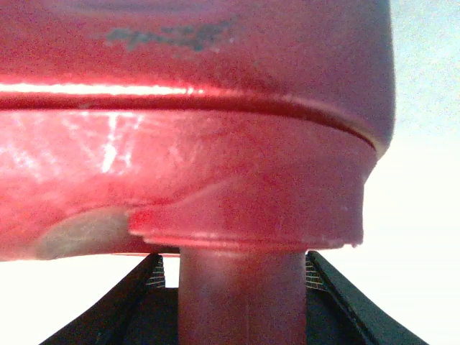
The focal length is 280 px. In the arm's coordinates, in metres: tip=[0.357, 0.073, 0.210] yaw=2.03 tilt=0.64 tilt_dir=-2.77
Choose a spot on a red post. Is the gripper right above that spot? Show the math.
Red post: at (241, 295)
Where the gripper would land: (234, 266)
Offset right in the image ≈ 0.000 m
Offset up in the image ≈ 0.001 m
Image right, in the arm's axes = (cos(yaw), sin(yaw)) = (cos(2.03), sin(2.03)) = (-0.443, 0.896)
Image up, in the arm's axes = (-sin(yaw), cos(yaw)) = (-0.896, -0.443)
Move = offset right · image right + offset up · image up = 0.000 · (-0.443, 0.896) + 0.001 · (-0.896, -0.443) = (-0.001, 0.000) m
Target = tip + move = (0.357, 0.073) + (-0.001, 0.000) = (0.356, 0.073) m
Distance to move = √((-0.001)² + 0.000²) = 0.001 m
Lined up (within 0.02 m)? 0.001 < 0.02, so yes
